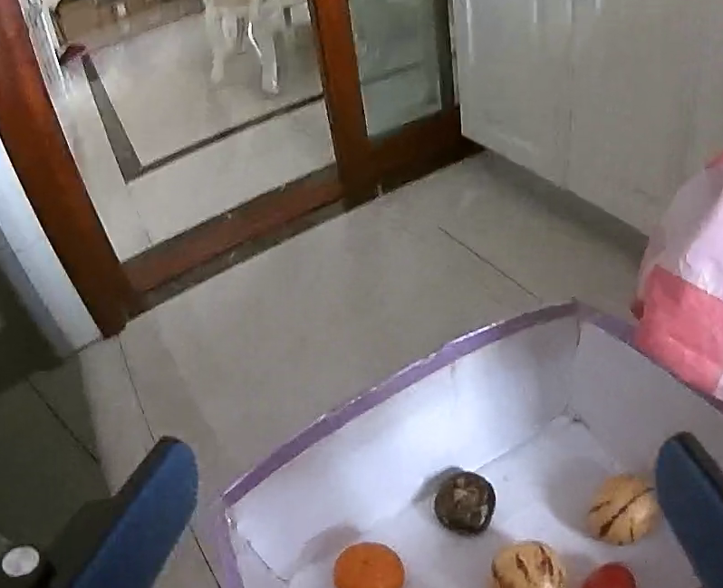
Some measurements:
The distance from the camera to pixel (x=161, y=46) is 3.34 m.
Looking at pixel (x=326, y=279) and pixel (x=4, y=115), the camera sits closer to pixel (x=4, y=115).
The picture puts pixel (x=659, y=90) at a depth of 0.84 m.
